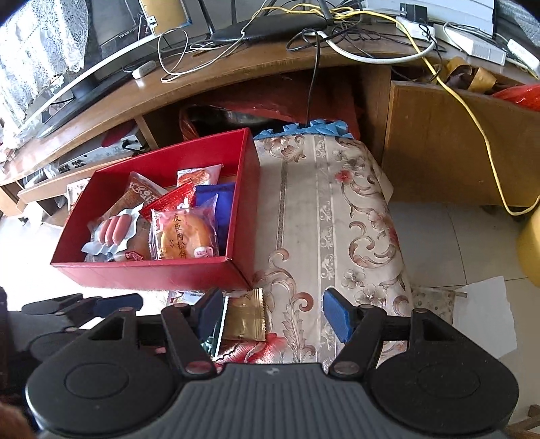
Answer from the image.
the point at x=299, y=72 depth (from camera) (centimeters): 40.5
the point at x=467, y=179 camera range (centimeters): 33.7
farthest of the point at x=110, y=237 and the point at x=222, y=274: point at x=110, y=237
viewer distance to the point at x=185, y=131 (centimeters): 41.1
